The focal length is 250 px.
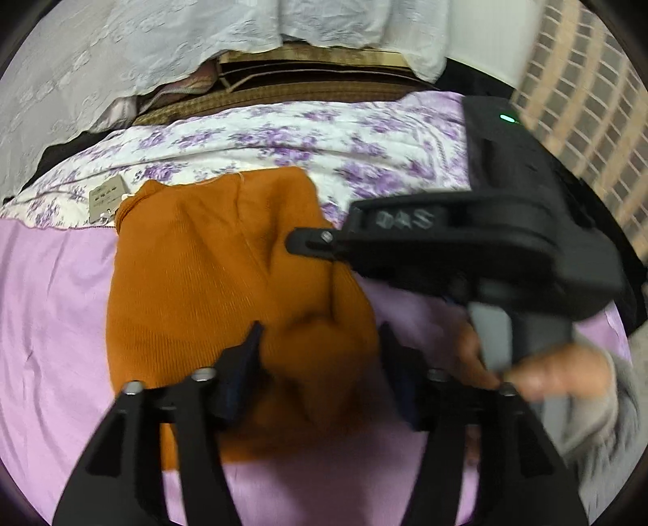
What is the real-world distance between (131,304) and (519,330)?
190 millimetres

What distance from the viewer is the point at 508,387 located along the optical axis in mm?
64

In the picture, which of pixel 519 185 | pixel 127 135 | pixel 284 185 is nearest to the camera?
pixel 519 185

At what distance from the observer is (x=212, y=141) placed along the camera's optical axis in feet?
0.762

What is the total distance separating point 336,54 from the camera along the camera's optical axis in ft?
1.222

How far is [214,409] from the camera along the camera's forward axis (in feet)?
0.216

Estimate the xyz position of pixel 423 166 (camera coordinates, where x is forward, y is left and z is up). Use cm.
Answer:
(26.7, -12.5, 12.2)

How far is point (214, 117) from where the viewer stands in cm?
27.6

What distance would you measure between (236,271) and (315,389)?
0.073 meters

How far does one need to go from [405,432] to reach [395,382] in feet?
0.234

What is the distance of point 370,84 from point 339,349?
1.864 ft

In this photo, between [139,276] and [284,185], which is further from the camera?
[284,185]

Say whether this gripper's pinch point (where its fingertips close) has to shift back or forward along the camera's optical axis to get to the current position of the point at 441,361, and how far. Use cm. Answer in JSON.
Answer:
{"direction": "forward", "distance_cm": 2.1}

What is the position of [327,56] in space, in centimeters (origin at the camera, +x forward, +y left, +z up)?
(37.2, -1.3, 42.5)

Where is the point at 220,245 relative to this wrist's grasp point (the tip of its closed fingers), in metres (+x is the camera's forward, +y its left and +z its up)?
(0.000, 0.056, 0.046)

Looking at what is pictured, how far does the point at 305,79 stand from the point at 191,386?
539 millimetres

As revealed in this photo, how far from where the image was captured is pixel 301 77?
0.397 m

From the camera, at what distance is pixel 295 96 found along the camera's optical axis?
0.415m

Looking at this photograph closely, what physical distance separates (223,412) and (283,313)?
2.47 inches

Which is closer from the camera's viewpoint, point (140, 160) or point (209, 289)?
point (209, 289)

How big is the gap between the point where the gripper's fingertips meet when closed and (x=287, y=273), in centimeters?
3.5

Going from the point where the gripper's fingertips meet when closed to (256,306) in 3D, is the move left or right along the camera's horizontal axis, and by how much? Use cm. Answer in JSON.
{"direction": "left", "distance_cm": 3.2}

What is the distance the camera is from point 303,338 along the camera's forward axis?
0.389 feet

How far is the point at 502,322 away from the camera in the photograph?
8.2 centimetres

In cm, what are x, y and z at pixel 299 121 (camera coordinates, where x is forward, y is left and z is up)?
(27.1, 2.7, 18.0)

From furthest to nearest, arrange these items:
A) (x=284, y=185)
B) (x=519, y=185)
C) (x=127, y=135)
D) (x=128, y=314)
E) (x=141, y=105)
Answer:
(x=141, y=105) > (x=127, y=135) > (x=284, y=185) > (x=128, y=314) > (x=519, y=185)

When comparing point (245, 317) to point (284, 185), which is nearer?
point (245, 317)
